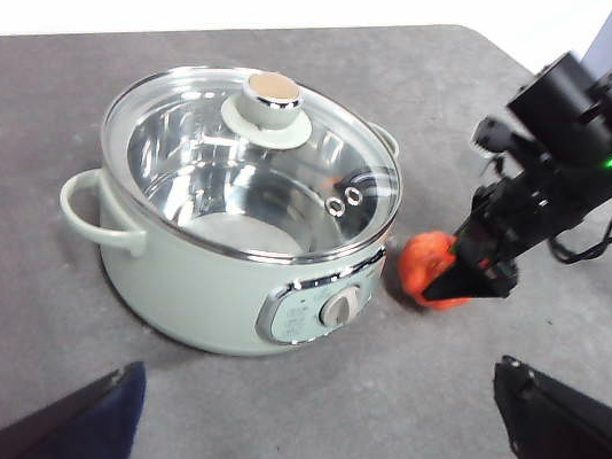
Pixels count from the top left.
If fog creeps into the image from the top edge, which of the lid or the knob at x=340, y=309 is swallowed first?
The lid
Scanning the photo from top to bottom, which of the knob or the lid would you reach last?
The knob
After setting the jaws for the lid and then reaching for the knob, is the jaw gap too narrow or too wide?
Too wide
